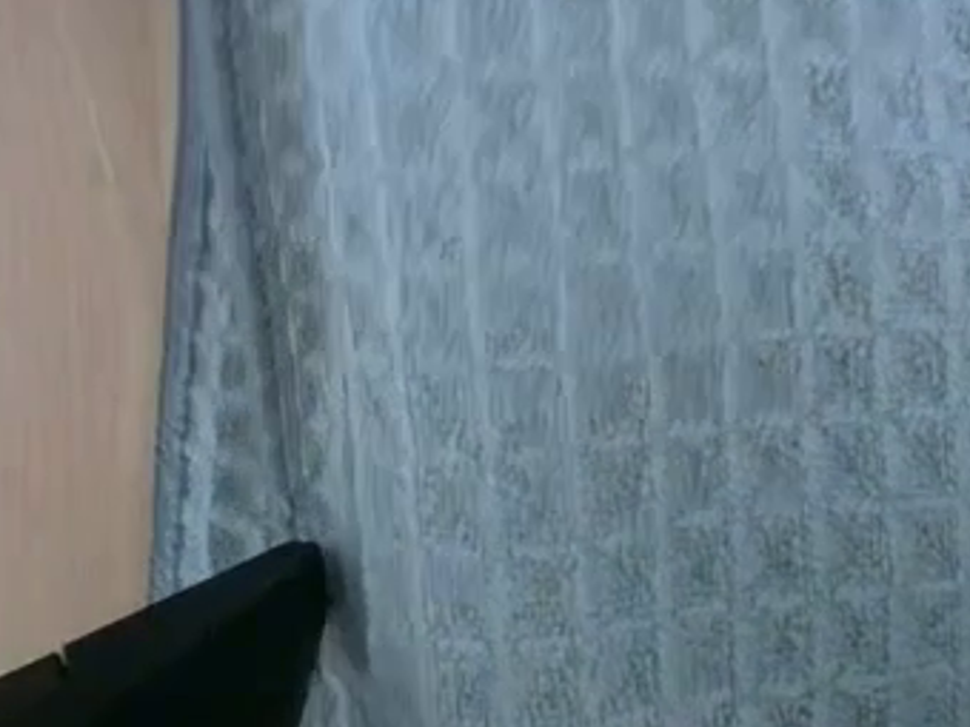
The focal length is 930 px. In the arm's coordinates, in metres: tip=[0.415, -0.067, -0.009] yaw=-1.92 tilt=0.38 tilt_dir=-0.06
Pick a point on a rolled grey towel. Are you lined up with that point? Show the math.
Rolled grey towel: at (606, 403)
Where the gripper would land: (669, 600)
Offset right in the picture ≈ -0.005 m
Offset up in the picture ≈ 0.023 m
Picture right, in the arm's axes = (cos(yaw), sin(yaw)) = (cos(-1.92), sin(-1.92)) = (-0.342, -0.940)
Picture up, in the arm's axes = (-sin(yaw), cos(yaw)) = (0.940, -0.342)
Move = offset right · picture right + offset up · picture up = -0.005 · (-0.342, -0.940) + 0.023 · (0.940, -0.342) = (0.023, -0.003) m
New position = tip + move = (0.415, -0.067) + (0.023, -0.003) = (0.438, -0.070) m
Length of the move = √(0.023² + (-0.003)²) = 0.023 m
Lined up (within 0.02 m)? 0.023 ≥ 0.02, so no
